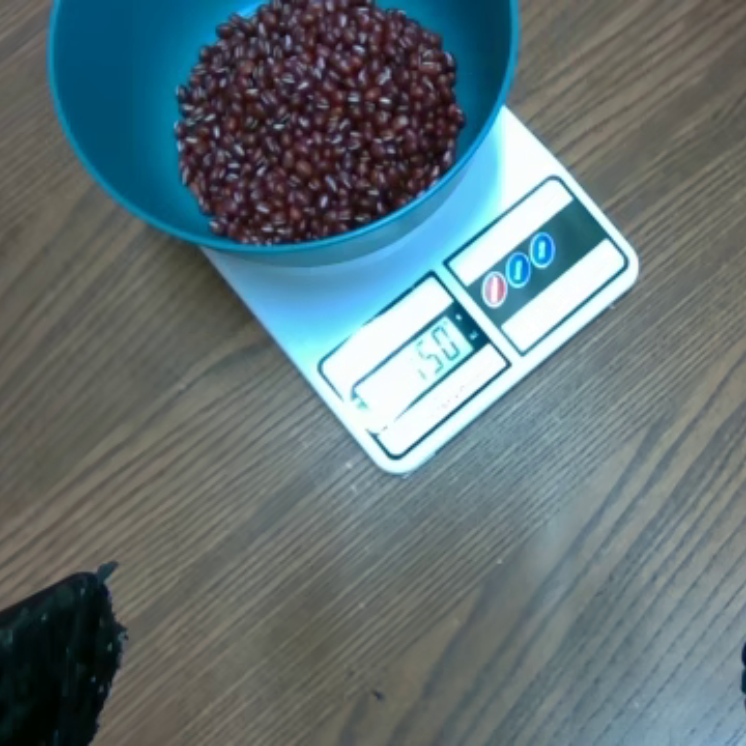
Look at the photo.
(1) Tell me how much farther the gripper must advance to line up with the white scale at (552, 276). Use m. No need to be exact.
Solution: 0.22 metres
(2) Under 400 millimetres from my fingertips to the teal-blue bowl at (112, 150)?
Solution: yep
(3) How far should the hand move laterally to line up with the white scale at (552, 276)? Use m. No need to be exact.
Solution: right by 0.05 metres
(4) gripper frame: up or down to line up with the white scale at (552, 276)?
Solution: down
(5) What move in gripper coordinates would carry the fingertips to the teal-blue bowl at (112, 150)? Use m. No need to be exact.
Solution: left by 0.12 metres / up by 0.04 metres / forward by 0.19 metres
